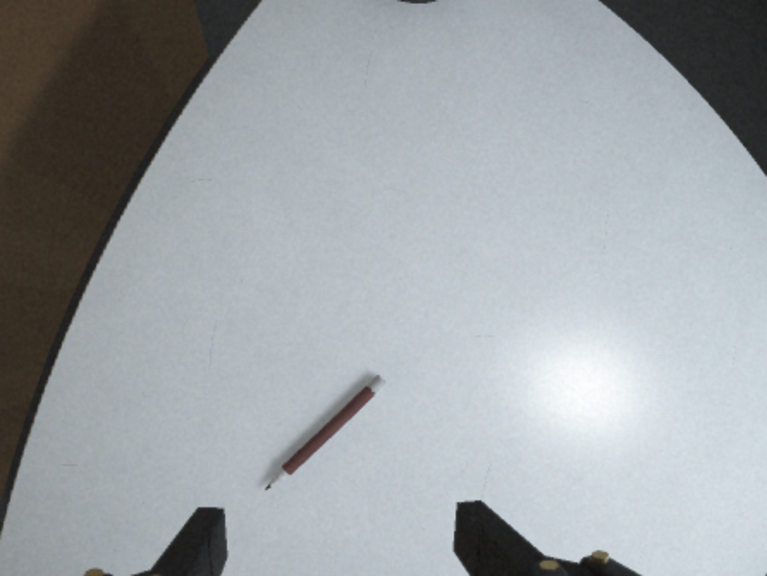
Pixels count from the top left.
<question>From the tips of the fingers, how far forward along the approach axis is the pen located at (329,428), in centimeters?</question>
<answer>18.1</answer>
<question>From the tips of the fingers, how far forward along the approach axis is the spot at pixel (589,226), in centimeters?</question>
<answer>19.4</answer>
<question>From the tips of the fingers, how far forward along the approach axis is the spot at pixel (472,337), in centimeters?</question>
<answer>19.3</answer>
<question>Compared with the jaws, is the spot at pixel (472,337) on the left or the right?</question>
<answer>right</answer>
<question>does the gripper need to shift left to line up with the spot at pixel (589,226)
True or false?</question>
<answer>False</answer>
